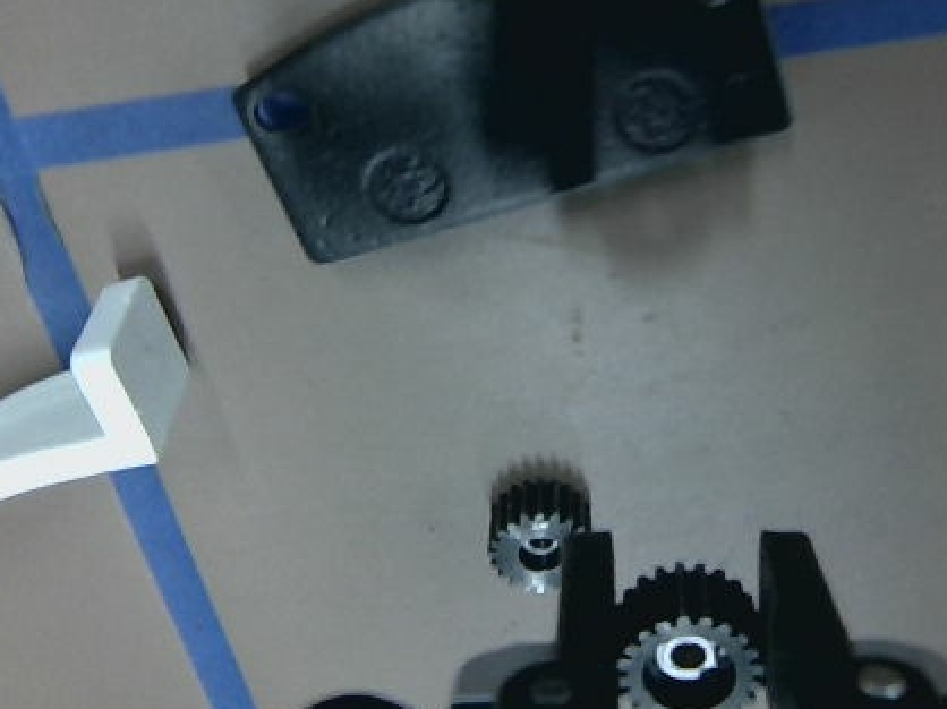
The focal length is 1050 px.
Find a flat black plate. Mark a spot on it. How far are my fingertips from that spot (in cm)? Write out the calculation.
Where the fingertips would meet: at (685, 596), depth ≈ 16.0 cm
Flat black plate: at (522, 105), depth ≈ 17.1 cm
Ahead = object depth - fingertip depth = 17.1 - 16.0 = 1.1 cm
Right of the fingertips ≈ -2.6 cm
Down from the fingertips ≈ -7.6 cm
Total distance = √(ahead² + right² + down²) = √(1.1² + (-2.6)² + (-7.6)²) = 8.1 cm
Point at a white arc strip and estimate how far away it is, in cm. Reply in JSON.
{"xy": [10, 454], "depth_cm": 18.1}
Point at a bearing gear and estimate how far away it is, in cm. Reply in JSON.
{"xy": [685, 660], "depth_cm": 15.0}
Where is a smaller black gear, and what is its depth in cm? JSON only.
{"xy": [535, 526], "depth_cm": 20.6}
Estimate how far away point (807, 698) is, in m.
0.119
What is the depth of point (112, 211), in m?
0.187
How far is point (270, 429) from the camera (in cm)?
20.9
